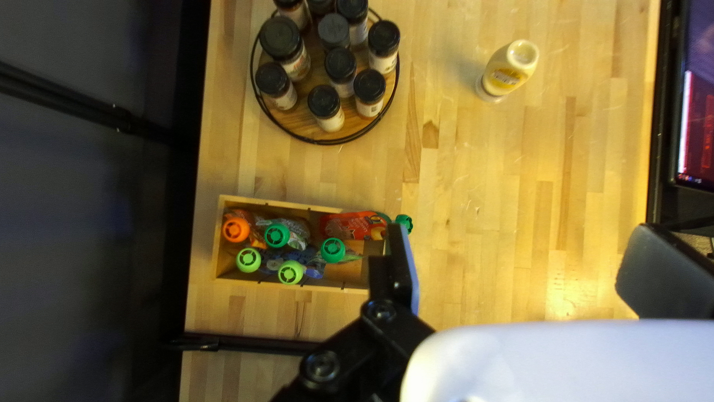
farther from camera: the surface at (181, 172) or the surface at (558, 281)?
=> It's the surface at (181, 172).
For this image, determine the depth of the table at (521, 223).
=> I'd estimate 660 millimetres.
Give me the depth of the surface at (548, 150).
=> It's roughly 660 millimetres from the lens.
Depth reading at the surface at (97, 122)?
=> Close to 647 millimetres.
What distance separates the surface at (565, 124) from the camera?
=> The depth is 660 millimetres.
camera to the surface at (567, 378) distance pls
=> Looks like 69 millimetres.
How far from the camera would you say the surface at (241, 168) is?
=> Maybe 675 millimetres.
